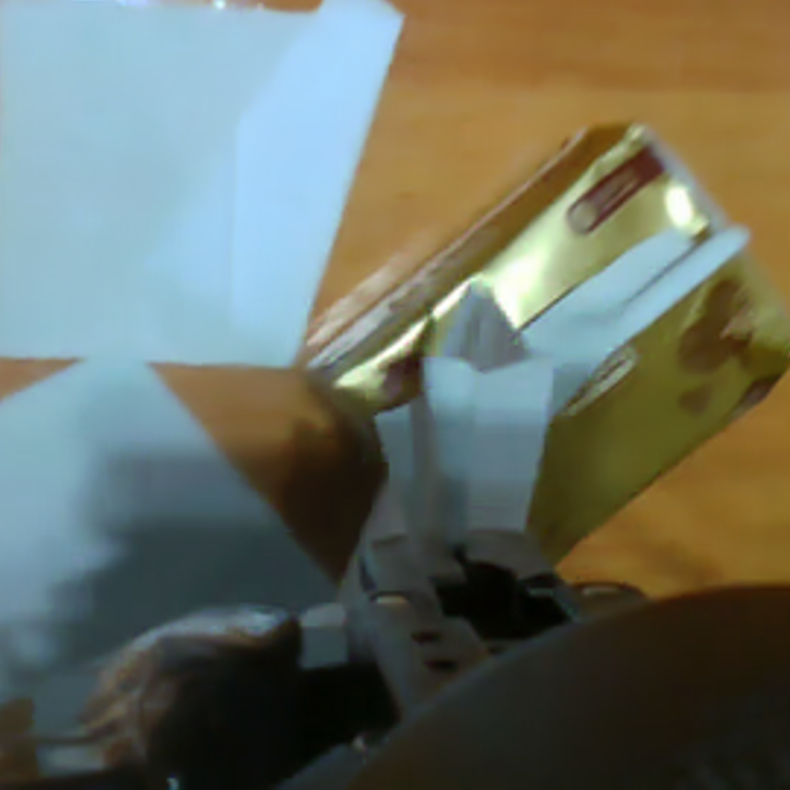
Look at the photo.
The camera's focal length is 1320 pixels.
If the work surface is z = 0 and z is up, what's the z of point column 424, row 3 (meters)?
0.000
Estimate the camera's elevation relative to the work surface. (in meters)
0.428
